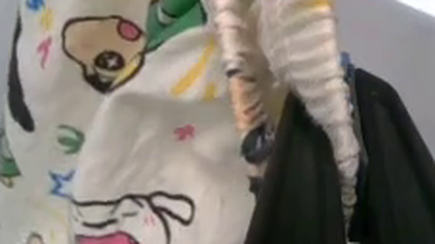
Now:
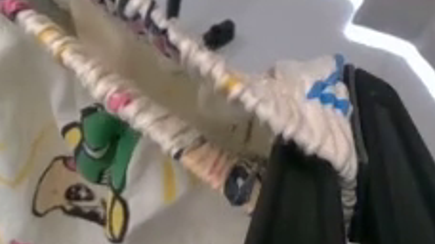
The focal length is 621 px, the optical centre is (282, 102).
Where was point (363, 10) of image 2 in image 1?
out of view
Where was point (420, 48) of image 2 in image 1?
out of view
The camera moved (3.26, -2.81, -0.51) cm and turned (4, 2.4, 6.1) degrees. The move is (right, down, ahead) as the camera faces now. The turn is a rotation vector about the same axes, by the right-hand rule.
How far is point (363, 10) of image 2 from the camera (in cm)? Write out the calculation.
In image 1: out of view, so can't triangulate
Depth ≈ 139.3 cm
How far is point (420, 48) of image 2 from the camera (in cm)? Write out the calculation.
In image 1: out of view, so can't triangulate
Depth ≈ 139.5 cm
